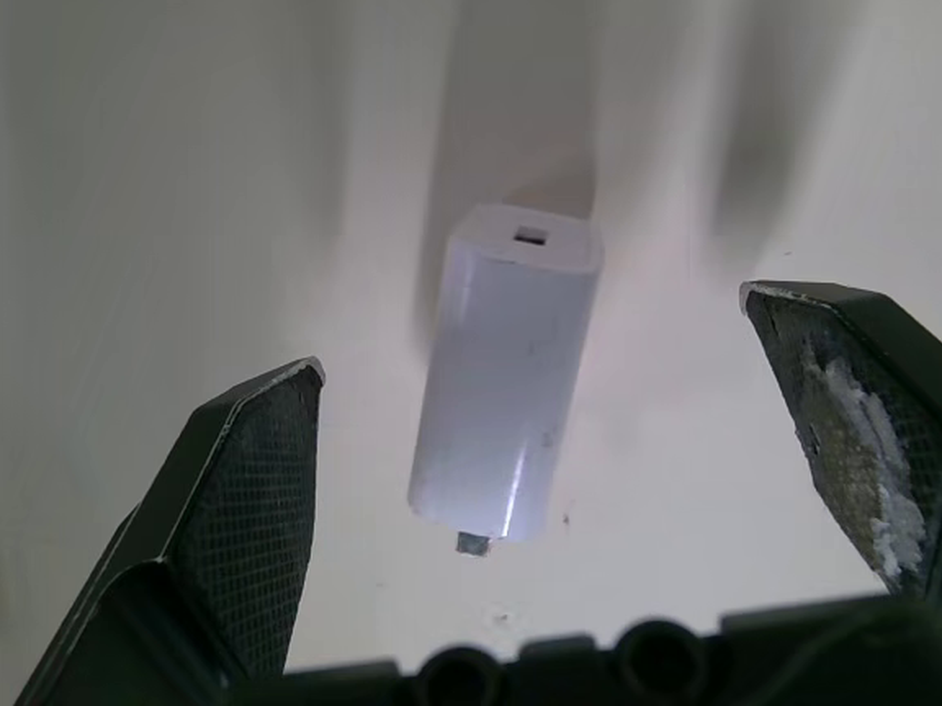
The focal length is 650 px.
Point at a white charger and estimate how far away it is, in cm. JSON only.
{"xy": [506, 371], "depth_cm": 9.7}
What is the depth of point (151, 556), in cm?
6.1
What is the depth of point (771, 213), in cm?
11.6
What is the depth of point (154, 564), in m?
0.061
